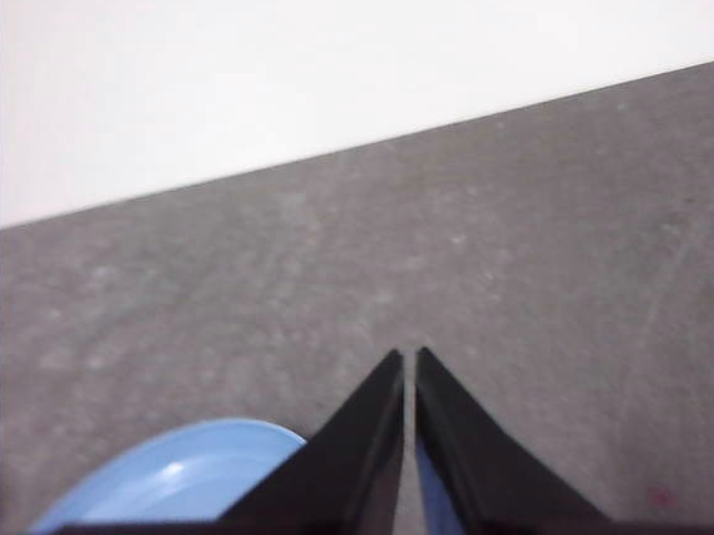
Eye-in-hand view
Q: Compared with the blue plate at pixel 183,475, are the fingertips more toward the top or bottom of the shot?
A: top
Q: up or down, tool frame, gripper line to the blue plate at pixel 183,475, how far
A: down: 188 millimetres
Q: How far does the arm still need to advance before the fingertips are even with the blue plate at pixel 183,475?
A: about 161 millimetres
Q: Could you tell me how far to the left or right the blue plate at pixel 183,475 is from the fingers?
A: left: 134 millimetres
